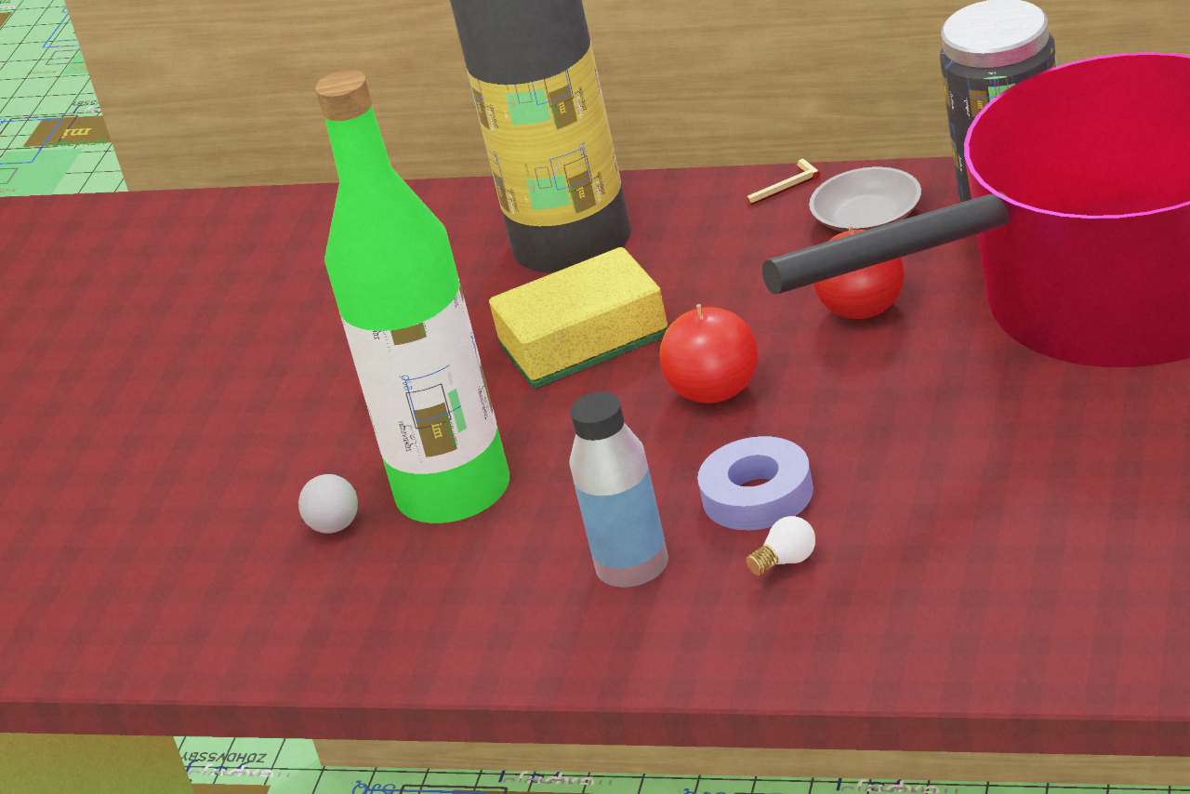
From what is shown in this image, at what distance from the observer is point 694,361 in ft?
5.863

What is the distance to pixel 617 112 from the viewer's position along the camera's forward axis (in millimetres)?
2399

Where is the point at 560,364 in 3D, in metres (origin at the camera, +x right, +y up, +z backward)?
(-0.023, 0.021, -1.871)

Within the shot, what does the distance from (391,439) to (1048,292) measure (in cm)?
42.3

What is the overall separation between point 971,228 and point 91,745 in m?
1.060

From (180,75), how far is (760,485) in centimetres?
96.3

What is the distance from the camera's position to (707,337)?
1787 millimetres

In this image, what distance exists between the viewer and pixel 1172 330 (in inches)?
68.91

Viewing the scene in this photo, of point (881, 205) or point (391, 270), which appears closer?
point (391, 270)

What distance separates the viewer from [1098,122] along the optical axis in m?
1.884

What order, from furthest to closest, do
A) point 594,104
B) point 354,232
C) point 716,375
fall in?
point 594,104 > point 716,375 > point 354,232

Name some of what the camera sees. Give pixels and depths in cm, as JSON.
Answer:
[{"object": "bowl", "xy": [865, 198], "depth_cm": 198.2}, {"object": "hex key", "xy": [786, 183], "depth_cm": 201.5}]

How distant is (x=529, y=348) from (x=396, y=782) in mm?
1187

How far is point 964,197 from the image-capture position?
193.8 centimetres

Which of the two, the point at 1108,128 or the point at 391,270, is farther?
the point at 1108,128

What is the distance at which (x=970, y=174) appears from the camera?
1780 mm

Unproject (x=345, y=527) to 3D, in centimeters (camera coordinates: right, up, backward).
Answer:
(-15.9, -8.3, -178.0)

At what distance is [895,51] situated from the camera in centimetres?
230.1
